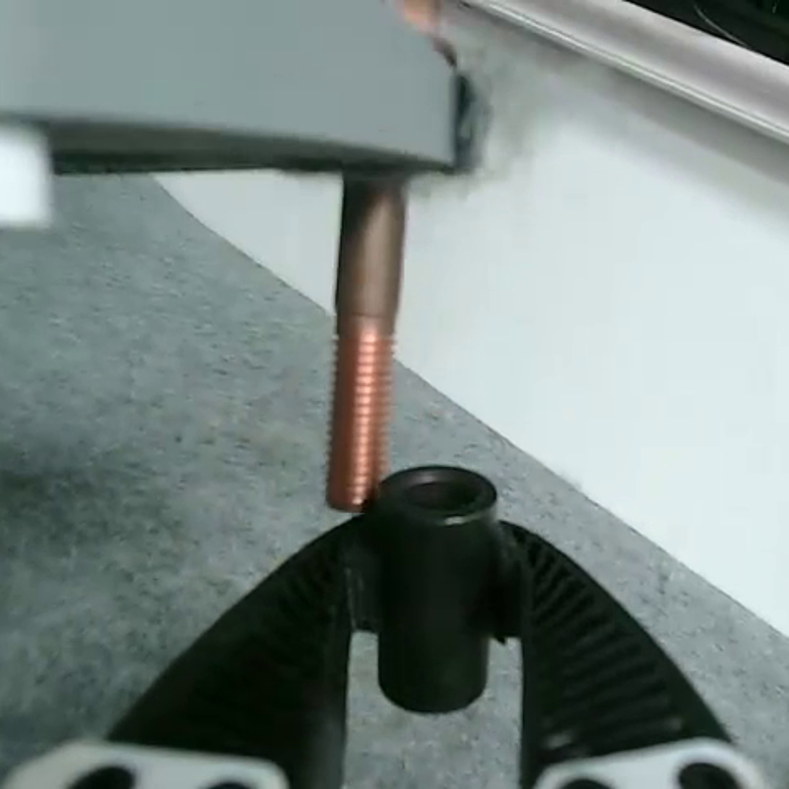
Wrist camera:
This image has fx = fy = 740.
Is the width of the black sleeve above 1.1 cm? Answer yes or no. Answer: Yes
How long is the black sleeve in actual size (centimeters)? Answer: Around 3.9 cm
